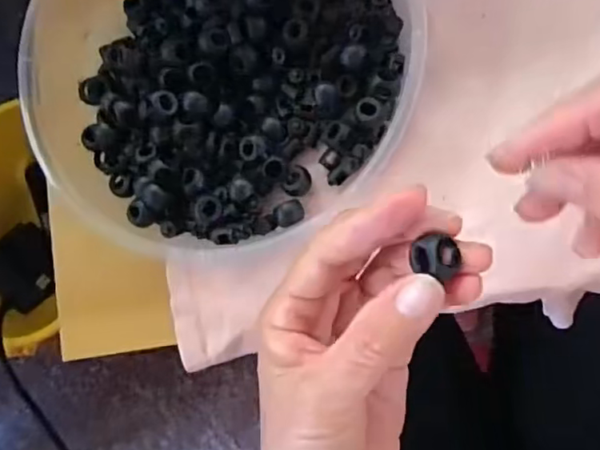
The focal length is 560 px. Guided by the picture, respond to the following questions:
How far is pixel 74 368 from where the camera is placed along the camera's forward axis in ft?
3.096

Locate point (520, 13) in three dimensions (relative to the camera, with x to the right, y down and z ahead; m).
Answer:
(0.125, -0.120, 0.301)

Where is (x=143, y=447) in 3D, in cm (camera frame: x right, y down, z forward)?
(-24.5, 34.9, 91.6)

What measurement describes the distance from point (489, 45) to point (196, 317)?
0.232m

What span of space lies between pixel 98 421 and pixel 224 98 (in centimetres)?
76.7

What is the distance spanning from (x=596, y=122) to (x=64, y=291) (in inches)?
12.83

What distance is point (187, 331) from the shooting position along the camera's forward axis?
1.110ft

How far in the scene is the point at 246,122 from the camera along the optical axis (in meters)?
0.327

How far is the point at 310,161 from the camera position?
1.071 feet

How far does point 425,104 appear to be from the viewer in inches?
12.02

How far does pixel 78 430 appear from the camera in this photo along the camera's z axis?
0.931 m

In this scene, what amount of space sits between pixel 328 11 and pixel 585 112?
0.184 meters

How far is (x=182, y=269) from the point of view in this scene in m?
0.342

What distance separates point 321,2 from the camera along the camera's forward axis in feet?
1.019

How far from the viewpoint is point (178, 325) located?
33.9cm

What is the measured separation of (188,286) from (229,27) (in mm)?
155

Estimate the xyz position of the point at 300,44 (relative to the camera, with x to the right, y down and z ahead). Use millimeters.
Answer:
(1, -104, 314)
